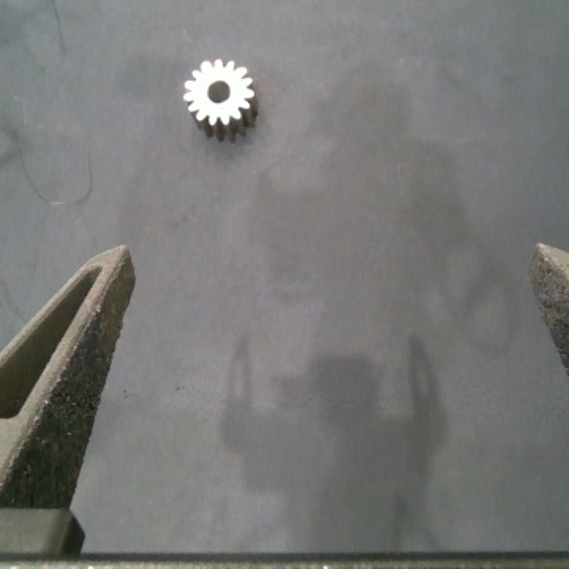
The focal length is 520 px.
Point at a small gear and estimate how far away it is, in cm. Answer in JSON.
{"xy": [218, 89], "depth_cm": 31.5}
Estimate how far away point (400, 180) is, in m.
0.321
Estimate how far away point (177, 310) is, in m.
0.320
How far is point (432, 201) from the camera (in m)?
0.319
